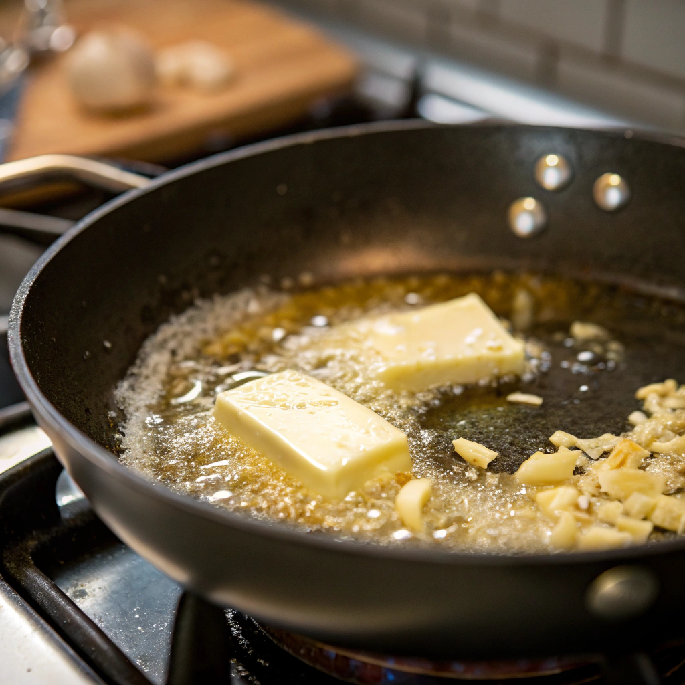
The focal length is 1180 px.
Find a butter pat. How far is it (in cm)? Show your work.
Location: (314, 432)
Opposite edges: (218, 395), (409, 469)
Span in pixels = sqrt((409 - 218)**2 + (469 - 395)**2) = 205 px
Real span ~ 5.7 cm
Depth = focal length * real span / span in pixels = 1180 * 5.7 / 205 = 32.8 cm
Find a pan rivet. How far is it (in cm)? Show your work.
Location: (621, 593)
Opposite edges: (585, 604), (657, 581)
Span in pixels = sqrt((657 - 585)**2 + (604 - 581)**2) = 76 px
Real span ~ 1.7 cm
Depth = focal length * real span / span in pixels = 1180 * 1.7 / 76 = 26.4 cm
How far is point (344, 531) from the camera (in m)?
0.318
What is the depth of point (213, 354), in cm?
37.6
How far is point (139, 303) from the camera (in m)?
0.378
